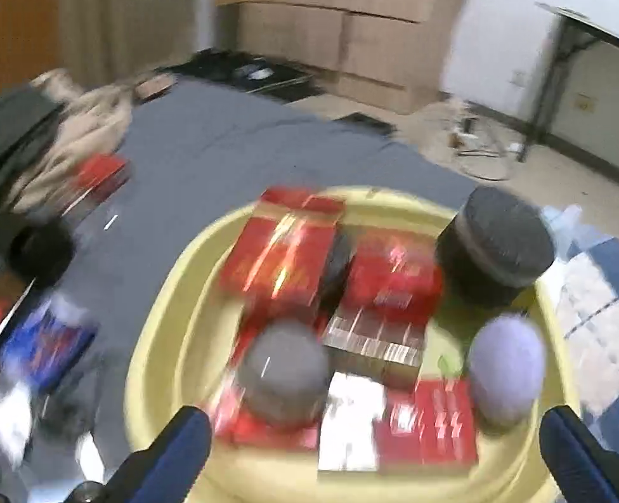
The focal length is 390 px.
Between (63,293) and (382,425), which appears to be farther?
(63,293)

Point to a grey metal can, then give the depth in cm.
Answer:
(283, 382), 16.9 cm

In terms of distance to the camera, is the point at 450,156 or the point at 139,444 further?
the point at 450,156

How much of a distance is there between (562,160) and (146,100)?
189.3cm

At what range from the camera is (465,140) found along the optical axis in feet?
5.244

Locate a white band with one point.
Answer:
(495, 248)

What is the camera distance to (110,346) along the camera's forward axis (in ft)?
0.813

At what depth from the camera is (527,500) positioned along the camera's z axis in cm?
13.9

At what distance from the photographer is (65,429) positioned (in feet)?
0.654

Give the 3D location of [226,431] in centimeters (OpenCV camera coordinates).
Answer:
(-4.5, 9.1, 18.3)

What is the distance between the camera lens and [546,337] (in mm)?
213

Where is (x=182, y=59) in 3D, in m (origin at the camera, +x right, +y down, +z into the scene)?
(-0.788, -1.154, 2.047)

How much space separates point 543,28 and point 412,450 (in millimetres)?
2133

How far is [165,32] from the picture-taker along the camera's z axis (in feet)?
6.094

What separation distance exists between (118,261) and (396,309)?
0.233 meters

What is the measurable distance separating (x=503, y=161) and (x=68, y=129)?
5.431 feet

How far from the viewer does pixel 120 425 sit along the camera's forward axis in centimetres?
20.7

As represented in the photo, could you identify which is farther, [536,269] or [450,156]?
[450,156]

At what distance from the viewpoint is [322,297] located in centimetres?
22.0
